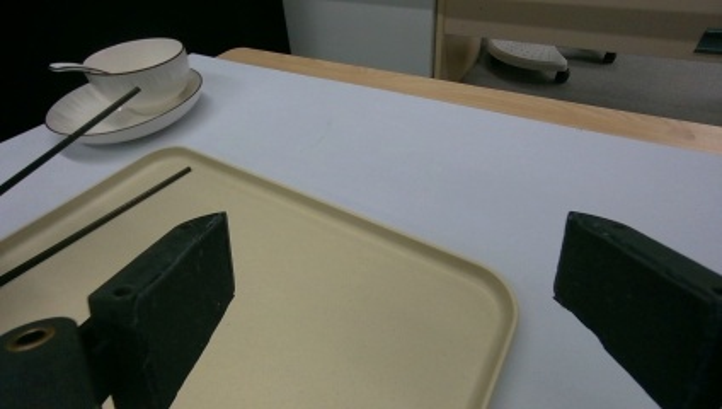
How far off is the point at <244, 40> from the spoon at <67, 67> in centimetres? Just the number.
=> 80.8
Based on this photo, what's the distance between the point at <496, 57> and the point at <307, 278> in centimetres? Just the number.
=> 174.8
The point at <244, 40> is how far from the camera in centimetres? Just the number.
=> 111.0
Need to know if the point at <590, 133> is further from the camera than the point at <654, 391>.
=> yes
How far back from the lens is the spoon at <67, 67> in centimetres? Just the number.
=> 38.4
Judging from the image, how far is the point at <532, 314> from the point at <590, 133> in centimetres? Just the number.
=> 22.5
